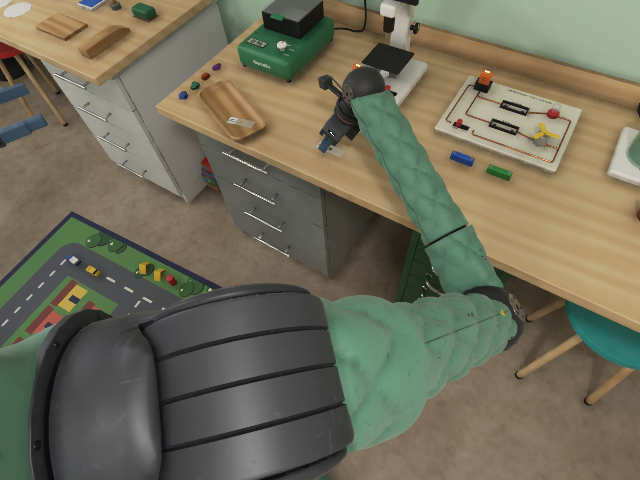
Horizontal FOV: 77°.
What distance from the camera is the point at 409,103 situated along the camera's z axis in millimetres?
1105

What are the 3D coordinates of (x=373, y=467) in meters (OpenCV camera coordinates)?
(0.174, 0.738, 1.314)

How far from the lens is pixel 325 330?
28.3 centimetres

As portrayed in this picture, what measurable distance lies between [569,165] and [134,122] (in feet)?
4.671

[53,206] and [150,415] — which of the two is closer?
[150,415]

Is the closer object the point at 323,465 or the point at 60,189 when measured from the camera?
the point at 323,465

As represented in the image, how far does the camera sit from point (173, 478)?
219 mm

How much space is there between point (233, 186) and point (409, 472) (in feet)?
3.694

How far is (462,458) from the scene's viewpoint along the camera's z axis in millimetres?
1313

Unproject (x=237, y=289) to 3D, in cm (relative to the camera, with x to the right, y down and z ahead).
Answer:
(-5.2, 3.1, 25.4)

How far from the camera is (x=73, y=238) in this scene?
6.117ft

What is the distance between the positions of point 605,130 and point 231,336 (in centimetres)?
113.9

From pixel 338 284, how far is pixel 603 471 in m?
1.056

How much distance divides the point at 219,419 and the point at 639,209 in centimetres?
99.1

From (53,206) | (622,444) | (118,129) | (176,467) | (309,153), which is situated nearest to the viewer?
(176,467)

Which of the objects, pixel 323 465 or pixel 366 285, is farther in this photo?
pixel 366 285

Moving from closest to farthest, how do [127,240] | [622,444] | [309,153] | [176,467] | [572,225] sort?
1. [176,467]
2. [572,225]
3. [309,153]
4. [622,444]
5. [127,240]

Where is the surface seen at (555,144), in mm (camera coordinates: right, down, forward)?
(568, -230, 975)

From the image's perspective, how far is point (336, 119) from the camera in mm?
887

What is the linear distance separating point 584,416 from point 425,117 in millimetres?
1135

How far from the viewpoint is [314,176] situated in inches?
38.85

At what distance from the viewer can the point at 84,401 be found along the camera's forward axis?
0.725ft

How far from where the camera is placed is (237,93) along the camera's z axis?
115.0cm
